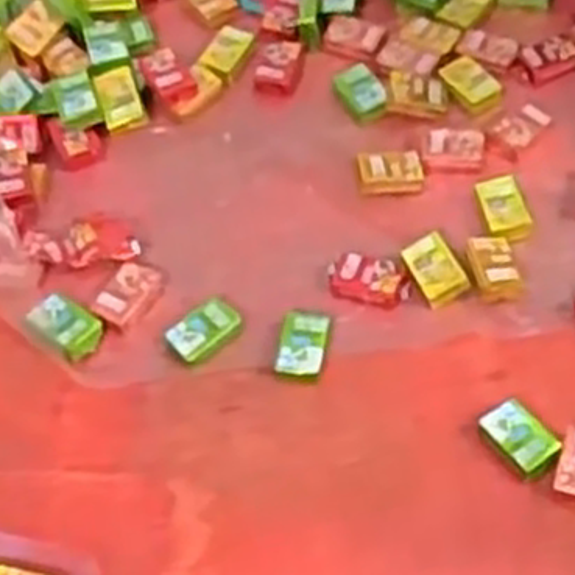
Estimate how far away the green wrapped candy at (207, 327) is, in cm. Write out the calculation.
Edges: (174, 354), (235, 307)
True size ~ 2.8 cm
Size in pixels = sqrt((235 - 174)**2 + (354 - 307)**2) = 77 px
Focal length ~ 1190 px
Distance from the camera = focal length * true size / size in pixels = 1190 * 2.8 / 77 = 43.3 cm
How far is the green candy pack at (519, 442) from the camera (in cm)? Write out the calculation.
Edges: (491, 407), (549, 466)
True size ~ 2.8 cm
Size in pixels = sqrt((549 - 491)**2 + (466 - 407)**2) = 83 px
Distance from the camera = focal length * true size / size in pixels = 1190 * 2.8 / 83 = 40.1 cm
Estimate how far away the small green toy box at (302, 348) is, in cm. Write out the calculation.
Edges: (309, 311), (297, 377)
True size ~ 2.5 cm
Size in pixels = sqrt((309 - 297)**2 + (377 - 311)**2) = 67 px
Distance from the camera = focal length * true size / size in pixels = 1190 * 2.5 / 67 = 44.4 cm
